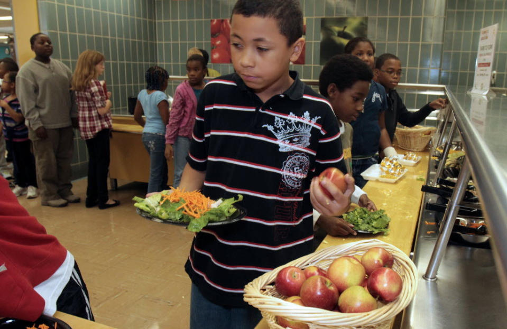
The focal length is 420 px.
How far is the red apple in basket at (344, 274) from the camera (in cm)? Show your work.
Edge pixels: (328, 278), (363, 266)
Real size ≈ 9.9 cm
Size in pixels = sqrt((363 - 328)^2 + (278 - 266)^2) = 37 px
Distance from the camera = focal length * real size / size in pixels = 420 * 9.9 / 37 = 112.4 cm
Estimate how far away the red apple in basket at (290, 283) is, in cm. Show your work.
Edge pixels: (275, 279), (306, 279)
Real size ≈ 8.1 cm
Size in pixels = 306 - 275 = 31 px
Distance from the camera = focal length * real size / size in pixels = 420 * 8.1 / 31 = 109.7 cm
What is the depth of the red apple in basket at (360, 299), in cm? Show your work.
Edge pixels: (338, 302), (377, 302)
Real size ≈ 9.4 cm
Size in pixels = 377 - 338 = 39 px
Distance from the camera = focal length * real size / size in pixels = 420 * 9.4 / 39 = 101.2 cm
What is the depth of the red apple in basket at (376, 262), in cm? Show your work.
Edge pixels: (361, 264), (391, 253)
Real size ≈ 8.9 cm
Size in pixels = sqrt((391 - 361)^2 + (264 - 253)^2) = 32 px
Distance from the camera = focal length * real size / size in pixels = 420 * 8.9 / 32 = 116.8 cm
